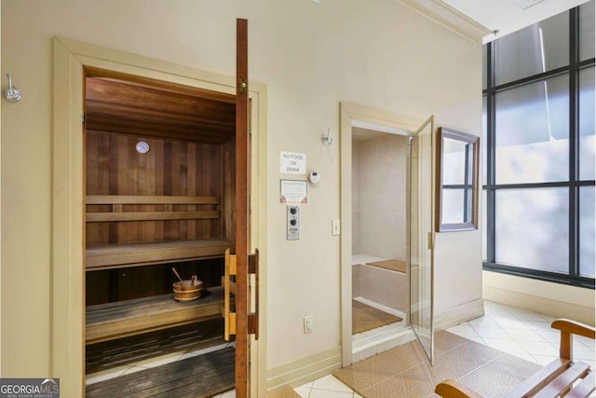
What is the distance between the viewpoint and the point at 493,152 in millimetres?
4070

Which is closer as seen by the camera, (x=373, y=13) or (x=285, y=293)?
(x=285, y=293)

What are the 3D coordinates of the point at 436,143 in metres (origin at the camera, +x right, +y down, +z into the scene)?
(1.46, -0.59, 3.03)

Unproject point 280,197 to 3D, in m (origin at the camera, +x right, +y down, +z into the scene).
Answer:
(-0.12, -0.01, 2.04)

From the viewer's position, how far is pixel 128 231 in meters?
3.27

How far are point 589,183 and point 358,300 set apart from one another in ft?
9.79

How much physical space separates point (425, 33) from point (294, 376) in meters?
3.37

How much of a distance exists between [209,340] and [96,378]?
92 cm

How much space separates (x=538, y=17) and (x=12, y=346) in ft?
16.4

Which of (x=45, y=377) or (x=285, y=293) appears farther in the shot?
(x=285, y=293)

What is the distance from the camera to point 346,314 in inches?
92.7

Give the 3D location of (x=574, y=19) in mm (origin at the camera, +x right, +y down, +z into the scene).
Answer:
(3212, -2091, 3346)

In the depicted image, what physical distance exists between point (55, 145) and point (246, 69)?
1.19 metres

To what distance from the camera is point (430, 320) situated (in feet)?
7.71

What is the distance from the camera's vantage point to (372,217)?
14.3 feet

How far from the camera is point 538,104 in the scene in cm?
368

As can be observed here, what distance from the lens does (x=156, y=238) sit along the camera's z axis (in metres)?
3.42

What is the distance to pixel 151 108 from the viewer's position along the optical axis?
2555mm

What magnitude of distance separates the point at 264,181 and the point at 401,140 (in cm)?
266

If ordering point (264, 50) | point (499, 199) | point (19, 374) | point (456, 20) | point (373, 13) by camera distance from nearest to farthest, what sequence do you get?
1. point (19, 374)
2. point (264, 50)
3. point (373, 13)
4. point (456, 20)
5. point (499, 199)

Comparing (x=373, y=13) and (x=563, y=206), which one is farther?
(x=563, y=206)

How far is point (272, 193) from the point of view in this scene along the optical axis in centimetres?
201

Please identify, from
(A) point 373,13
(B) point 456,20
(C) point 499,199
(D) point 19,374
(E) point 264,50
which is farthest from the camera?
(C) point 499,199
